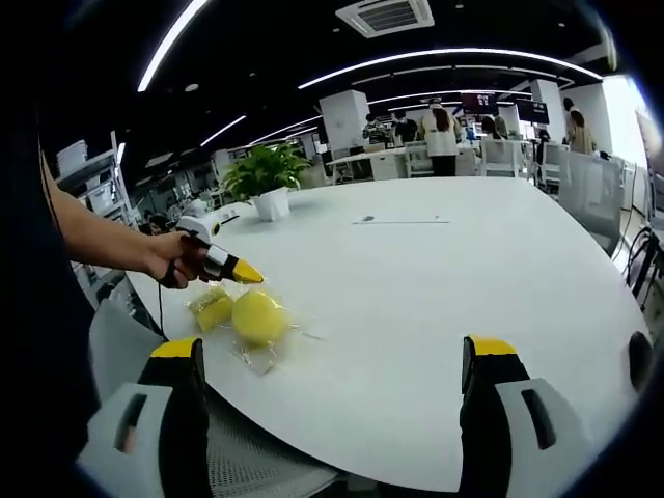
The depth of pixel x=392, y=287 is 0.358 m.
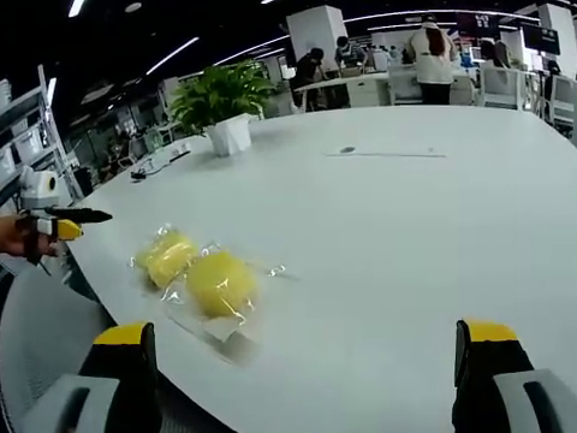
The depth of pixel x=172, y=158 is 1.206 m.
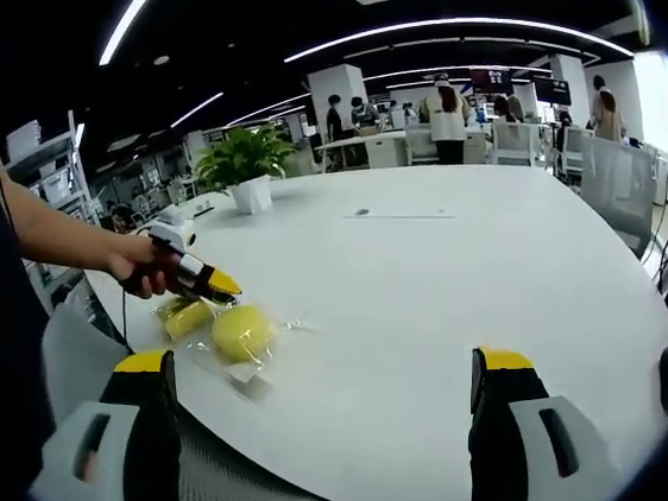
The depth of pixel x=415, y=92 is 5.825 m.
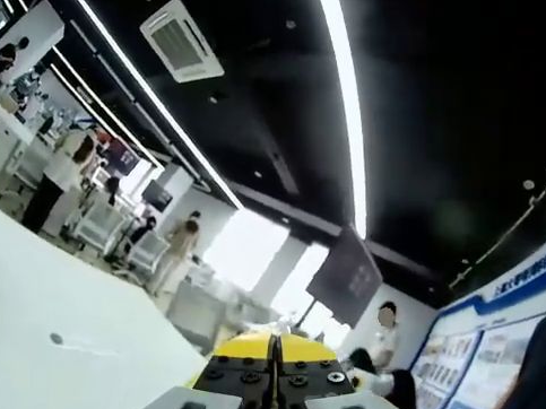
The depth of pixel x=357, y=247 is 1.034 m.
